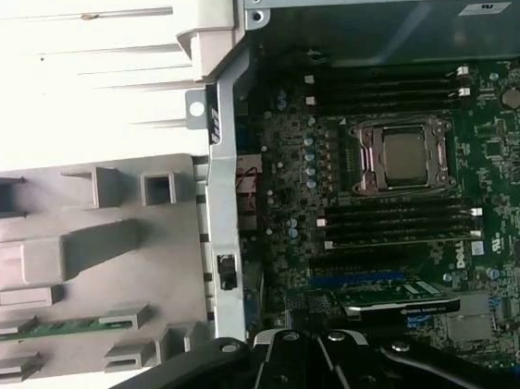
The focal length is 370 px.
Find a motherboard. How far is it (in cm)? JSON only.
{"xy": [507, 186], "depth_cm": 36.2}
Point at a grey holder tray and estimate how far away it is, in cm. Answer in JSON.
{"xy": [166, 251], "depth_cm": 36.4}
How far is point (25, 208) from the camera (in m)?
0.36
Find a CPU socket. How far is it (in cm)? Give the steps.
Location: (401, 156)
Edge pixels: (361, 159), (445, 152)
Size in pixels = √((445 - 361)² + (159 - 152)²) = 84 px
Physical size ≈ 8.3 cm
Distance from the camera = focal length × physical size / size in pixels = 370 × 8.3 / 84 = 36.6 cm
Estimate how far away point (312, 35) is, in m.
0.27
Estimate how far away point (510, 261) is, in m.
0.36
